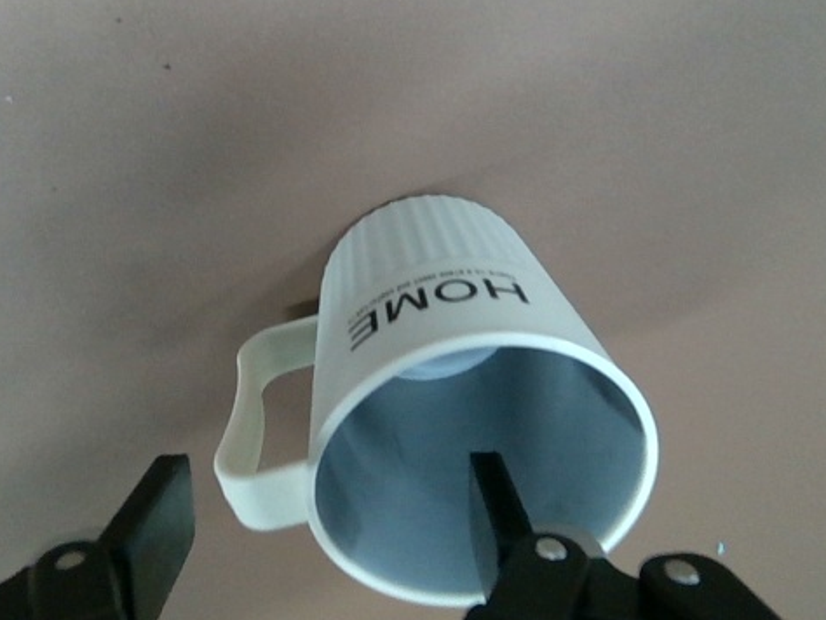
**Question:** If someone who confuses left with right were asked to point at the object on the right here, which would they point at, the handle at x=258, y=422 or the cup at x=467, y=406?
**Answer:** the handle

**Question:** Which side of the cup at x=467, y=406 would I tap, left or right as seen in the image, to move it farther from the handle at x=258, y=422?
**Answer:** left

